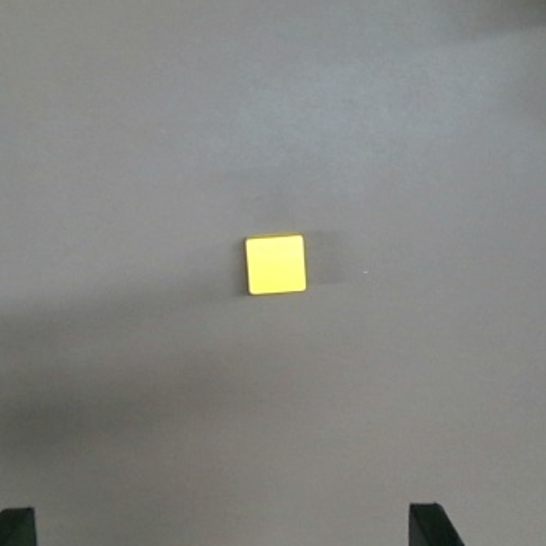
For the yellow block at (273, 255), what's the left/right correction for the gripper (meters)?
Right by 0.022 meters.
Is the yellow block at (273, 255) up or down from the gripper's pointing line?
Up.
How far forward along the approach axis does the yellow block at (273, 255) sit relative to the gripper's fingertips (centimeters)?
About 42.0 centimeters.
